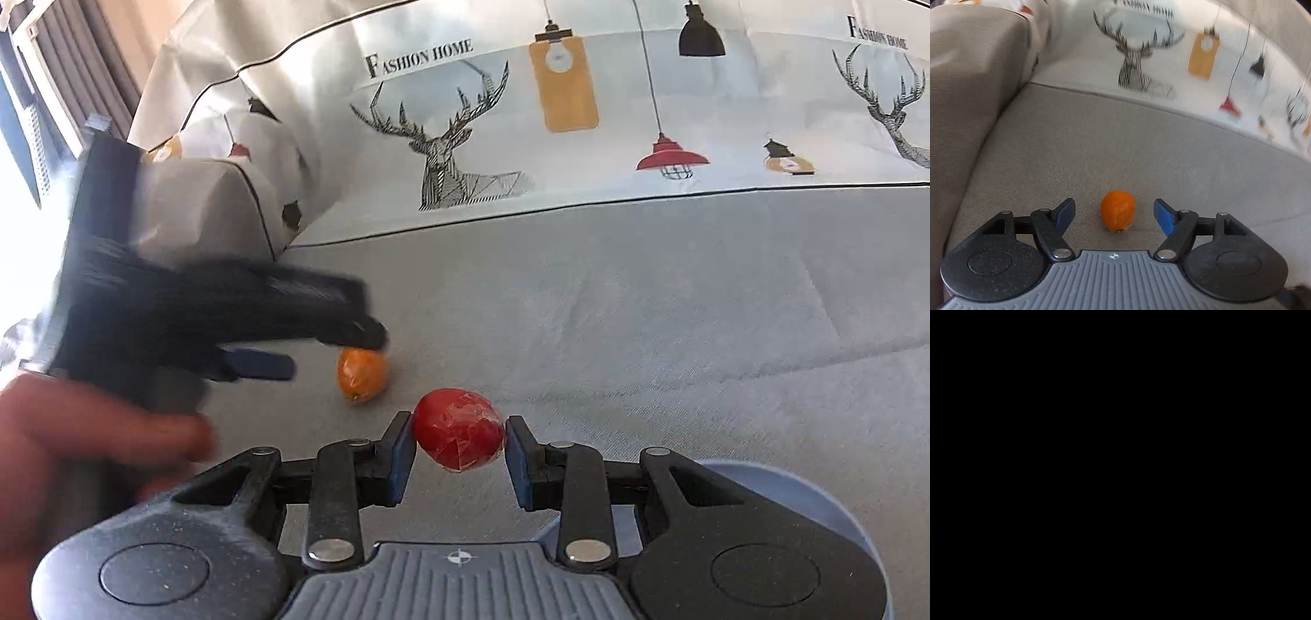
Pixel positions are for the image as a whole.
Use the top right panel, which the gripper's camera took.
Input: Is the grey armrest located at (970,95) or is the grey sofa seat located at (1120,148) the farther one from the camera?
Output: the grey sofa seat
